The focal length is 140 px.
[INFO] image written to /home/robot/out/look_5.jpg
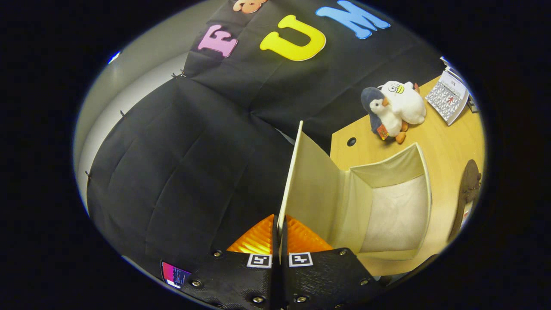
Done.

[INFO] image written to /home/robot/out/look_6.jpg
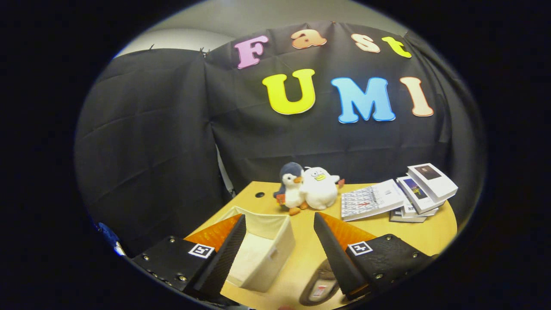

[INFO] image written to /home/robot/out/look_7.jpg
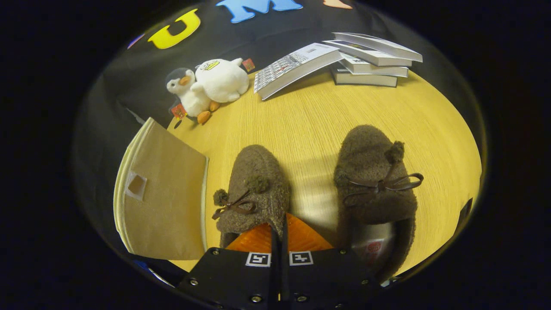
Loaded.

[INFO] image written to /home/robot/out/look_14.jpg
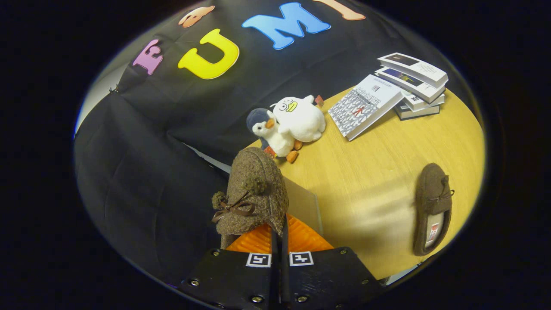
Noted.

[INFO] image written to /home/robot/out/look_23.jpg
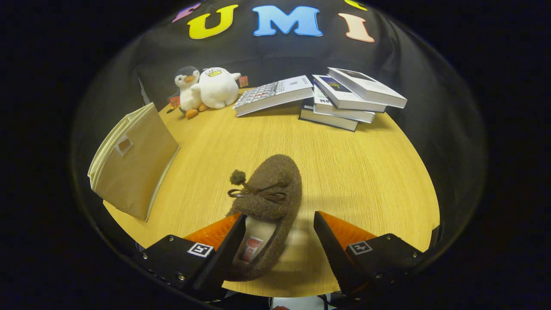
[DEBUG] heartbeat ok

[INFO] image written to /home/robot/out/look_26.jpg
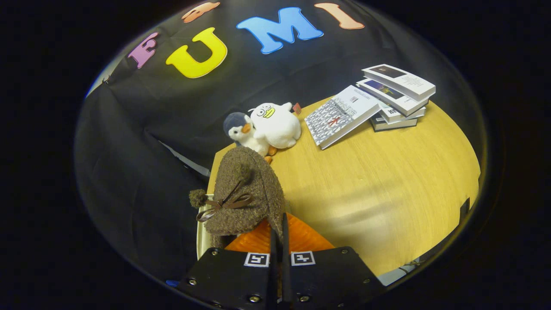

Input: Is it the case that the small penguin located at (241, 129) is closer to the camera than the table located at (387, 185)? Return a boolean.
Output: False
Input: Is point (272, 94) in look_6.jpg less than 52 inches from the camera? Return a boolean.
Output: True
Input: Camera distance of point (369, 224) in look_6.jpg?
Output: I'd estimate 14.6 inches.
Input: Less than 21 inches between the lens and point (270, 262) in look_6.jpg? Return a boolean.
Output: True
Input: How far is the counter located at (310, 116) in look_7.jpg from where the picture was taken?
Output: That's 10.1 inches.
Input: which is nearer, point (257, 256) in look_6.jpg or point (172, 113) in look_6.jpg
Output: Pretty sure it's point (257, 256) in look_6.jpg.
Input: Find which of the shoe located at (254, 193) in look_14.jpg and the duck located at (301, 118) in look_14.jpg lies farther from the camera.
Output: The duck is deeper.
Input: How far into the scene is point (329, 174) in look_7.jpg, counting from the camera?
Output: Depth: 7.9 inches.
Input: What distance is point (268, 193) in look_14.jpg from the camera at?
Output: 5.2 inches from the camera.
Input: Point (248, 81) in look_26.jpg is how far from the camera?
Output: Roughly 22.9 inches.
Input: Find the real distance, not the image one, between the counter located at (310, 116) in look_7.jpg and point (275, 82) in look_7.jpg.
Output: Just about 5.1 inches.
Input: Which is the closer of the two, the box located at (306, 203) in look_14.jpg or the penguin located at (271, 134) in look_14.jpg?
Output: It's the box.
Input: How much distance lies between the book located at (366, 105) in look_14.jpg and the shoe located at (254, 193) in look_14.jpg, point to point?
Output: About 16.2 inches, straight-line.
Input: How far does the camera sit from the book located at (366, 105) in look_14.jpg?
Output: Close to 13.0 inches.
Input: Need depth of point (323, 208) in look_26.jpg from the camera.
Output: Depth: 13.3 inches.
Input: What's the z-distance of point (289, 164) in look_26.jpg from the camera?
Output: It's 18.6 inches away.
